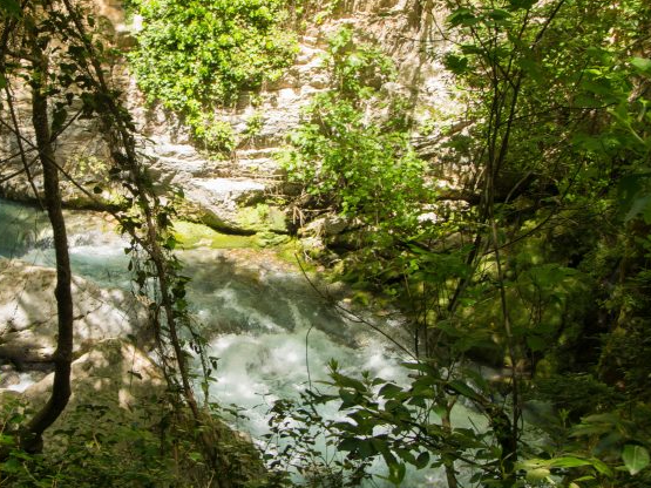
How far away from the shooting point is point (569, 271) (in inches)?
82.1

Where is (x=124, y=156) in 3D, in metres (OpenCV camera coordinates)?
(-1.09, -0.47, 3.52)

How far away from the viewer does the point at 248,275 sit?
30.6 feet

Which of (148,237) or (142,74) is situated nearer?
(148,237)

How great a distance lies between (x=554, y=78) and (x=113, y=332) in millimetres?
5288

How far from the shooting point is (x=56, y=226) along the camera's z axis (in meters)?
3.81

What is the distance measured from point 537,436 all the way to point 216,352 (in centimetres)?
338

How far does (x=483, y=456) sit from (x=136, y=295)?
2389mm

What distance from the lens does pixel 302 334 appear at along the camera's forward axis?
26.7 feet

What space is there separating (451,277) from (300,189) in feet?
26.3

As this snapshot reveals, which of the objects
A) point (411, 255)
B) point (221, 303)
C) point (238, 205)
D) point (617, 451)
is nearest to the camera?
point (617, 451)

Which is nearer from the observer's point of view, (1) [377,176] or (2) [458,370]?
(2) [458,370]

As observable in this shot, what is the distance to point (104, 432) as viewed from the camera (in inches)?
176

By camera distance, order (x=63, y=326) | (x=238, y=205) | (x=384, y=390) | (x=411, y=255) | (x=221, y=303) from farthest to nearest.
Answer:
(x=238, y=205) > (x=221, y=303) > (x=63, y=326) > (x=411, y=255) > (x=384, y=390)

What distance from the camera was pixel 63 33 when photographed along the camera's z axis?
10.7 feet

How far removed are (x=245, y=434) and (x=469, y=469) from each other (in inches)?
71.4

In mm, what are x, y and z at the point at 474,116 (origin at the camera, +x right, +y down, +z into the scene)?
(1171, -1023, 5466)

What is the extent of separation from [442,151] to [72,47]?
770 cm

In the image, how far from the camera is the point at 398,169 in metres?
8.16

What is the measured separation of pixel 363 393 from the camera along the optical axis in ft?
5.35

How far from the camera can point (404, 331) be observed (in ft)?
27.1

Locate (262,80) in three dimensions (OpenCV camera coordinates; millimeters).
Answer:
(-1063, -2717, 10930)

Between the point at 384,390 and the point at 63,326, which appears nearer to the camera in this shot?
the point at 384,390
